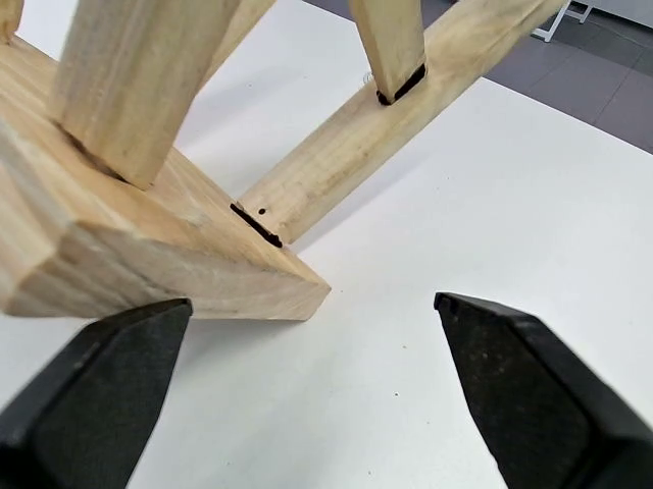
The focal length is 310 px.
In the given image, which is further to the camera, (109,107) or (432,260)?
(432,260)

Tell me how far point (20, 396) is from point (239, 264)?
6.5cm

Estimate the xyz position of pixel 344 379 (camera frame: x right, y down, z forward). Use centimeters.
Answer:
(1.3, 6.8, 18.8)

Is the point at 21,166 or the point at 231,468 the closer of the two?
the point at 21,166

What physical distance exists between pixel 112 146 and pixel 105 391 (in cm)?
6.6

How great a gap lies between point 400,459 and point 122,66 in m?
0.201

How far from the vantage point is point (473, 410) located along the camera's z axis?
0.080m

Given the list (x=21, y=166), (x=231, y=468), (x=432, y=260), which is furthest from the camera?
(x=432, y=260)

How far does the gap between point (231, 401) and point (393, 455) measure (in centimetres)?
9.5

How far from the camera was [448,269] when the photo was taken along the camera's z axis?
0.226 metres

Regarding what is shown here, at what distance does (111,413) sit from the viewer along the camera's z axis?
63 millimetres

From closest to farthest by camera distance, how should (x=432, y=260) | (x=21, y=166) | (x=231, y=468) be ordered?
1. (x=21, y=166)
2. (x=231, y=468)
3. (x=432, y=260)

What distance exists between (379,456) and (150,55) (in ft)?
0.637

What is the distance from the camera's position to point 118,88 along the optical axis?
7.9cm

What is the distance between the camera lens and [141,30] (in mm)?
75

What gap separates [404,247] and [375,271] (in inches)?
1.27

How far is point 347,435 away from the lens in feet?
0.567

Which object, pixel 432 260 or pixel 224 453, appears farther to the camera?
pixel 432 260

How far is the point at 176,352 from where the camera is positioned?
0.087 metres

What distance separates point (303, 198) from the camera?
0.183m

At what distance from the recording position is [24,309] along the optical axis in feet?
0.214

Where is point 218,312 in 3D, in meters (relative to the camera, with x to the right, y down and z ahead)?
(-0.040, 0.017, 0.118)

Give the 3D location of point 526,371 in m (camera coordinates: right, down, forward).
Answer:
(0.041, 0.021, 0.062)
